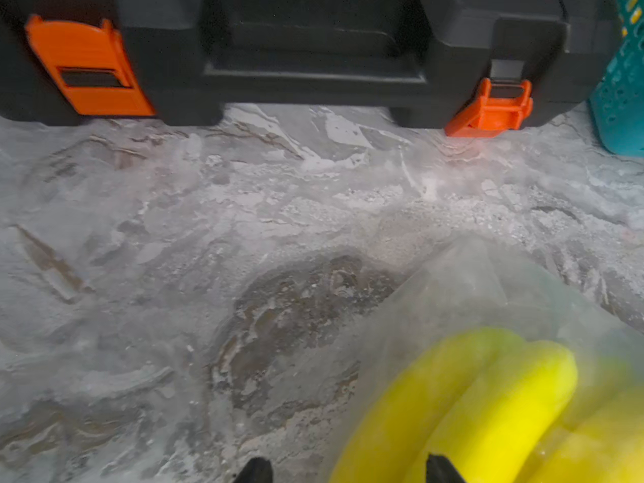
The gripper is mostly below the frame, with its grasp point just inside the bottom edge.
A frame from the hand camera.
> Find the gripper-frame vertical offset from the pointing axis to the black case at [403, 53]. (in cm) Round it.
11cm up.
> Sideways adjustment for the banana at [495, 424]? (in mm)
50mm to the right.
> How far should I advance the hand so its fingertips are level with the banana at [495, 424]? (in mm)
~23mm.
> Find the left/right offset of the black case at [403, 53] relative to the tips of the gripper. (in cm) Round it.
3cm to the right.
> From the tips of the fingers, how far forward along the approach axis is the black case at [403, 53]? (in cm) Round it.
~17cm.
